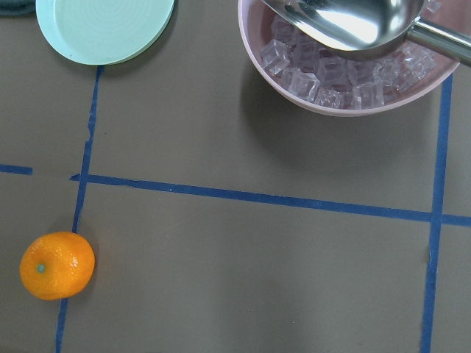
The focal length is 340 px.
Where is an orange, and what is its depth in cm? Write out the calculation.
Position in the image: (57, 264)
Opposite edges: (51, 233), (63, 297)
Span in the image = √((63 − 51)² + (297 − 233)²) = 65 px
Physical span ≈ 7.0 cm
Distance = focal length × physical span / span in the image = 340 × 7.0 / 65 = 36.6 cm
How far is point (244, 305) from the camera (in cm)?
37.5
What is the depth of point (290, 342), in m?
0.36
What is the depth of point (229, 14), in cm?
40.6
